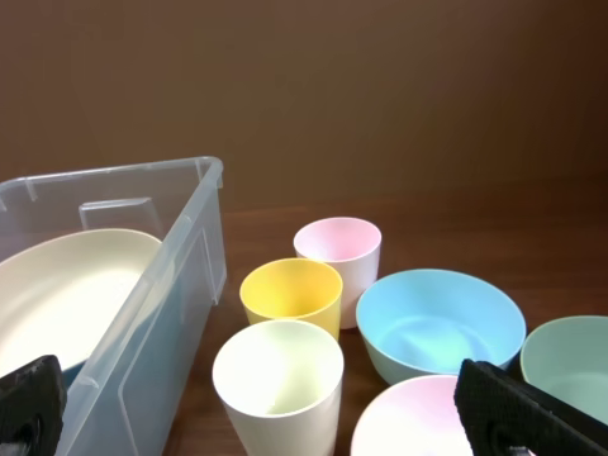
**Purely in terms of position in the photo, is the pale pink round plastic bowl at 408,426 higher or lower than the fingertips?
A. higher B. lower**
B

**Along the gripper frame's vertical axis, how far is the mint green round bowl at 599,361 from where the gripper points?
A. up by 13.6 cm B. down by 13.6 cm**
B

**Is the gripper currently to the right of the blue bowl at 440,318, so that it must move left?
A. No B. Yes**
A

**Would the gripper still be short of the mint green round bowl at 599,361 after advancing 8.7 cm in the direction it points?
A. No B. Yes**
B

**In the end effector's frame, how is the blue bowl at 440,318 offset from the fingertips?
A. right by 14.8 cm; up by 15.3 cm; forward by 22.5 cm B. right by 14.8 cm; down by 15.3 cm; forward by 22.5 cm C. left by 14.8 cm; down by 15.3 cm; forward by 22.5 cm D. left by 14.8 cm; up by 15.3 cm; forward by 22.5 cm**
B

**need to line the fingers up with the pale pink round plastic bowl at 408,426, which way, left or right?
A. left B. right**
B

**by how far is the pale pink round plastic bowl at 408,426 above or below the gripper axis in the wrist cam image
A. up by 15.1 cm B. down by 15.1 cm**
B

